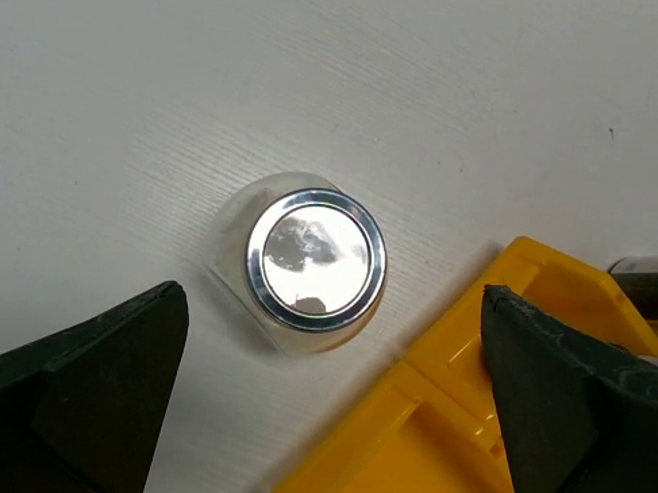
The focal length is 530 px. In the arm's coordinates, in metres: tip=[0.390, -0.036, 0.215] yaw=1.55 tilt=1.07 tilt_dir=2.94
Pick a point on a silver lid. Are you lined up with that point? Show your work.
Silver lid: at (315, 254)
Where the gripper would land if lowered vertically: (274, 304)
Error right in the picture ~ 0.019 m
Error up in the picture ~ 0.023 m
Picture right, in the arm's axes = (cos(yaw), sin(yaw)) = (cos(1.55), sin(1.55)) = (0.021, 1.000)
Picture up, in the arm's axes = (-sin(yaw), cos(yaw)) = (-1.000, 0.021)
Move = error right * picture right + error up * picture up = 0.019 * (0.021, 1.000) + 0.023 * (-1.000, 0.021) = (-0.023, 0.019) m
Target = tip + move = (0.390, -0.036) + (-0.023, 0.019) = (0.367, -0.017) m
Length of the move = sqrt((-0.023)**2 + 0.019**2) = 0.030 m
Lined up (within 0.02 m)? 0.030 >= 0.02, so no
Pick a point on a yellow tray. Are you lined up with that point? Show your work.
Yellow tray: at (427, 476)
Where the gripper would land if lowered vertically: (274, 304)
Error right in the picture ~ 0.123 m
Error up in the picture ~ -0.111 m
Picture right, in the arm's axes = (cos(yaw), sin(yaw)) = (cos(1.55), sin(1.55)) = (0.021, 1.000)
Picture up, in the arm's axes = (-sin(yaw), cos(yaw)) = (-1.000, 0.021)
Move = error right * picture right + error up * picture up = 0.123 * (0.021, 1.000) + (-0.111) * (-1.000, 0.021) = (0.114, 0.121) m
Target = tip + move = (0.390, -0.036) + (0.114, 0.121) = (0.504, 0.085) m
Length of the move = sqrt(0.114**2 + 0.121**2) = 0.166 m
Lined up (within 0.02 m)? 0.166 >= 0.02, so no
